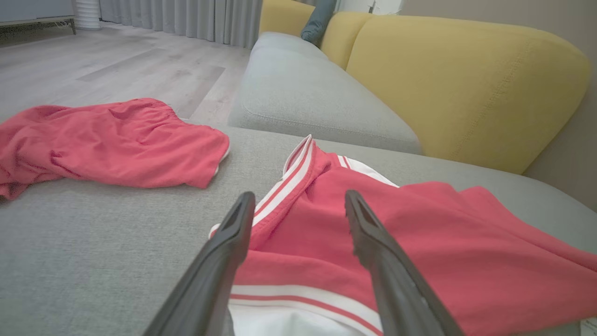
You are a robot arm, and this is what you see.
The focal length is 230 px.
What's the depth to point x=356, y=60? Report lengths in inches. Around 53.2 in.
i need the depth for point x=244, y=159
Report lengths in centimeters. Around 30.4 cm.
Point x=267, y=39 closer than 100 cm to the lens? No.
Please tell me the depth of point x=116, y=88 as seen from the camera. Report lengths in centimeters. Around 128.6 cm.
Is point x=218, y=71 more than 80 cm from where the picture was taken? Yes.
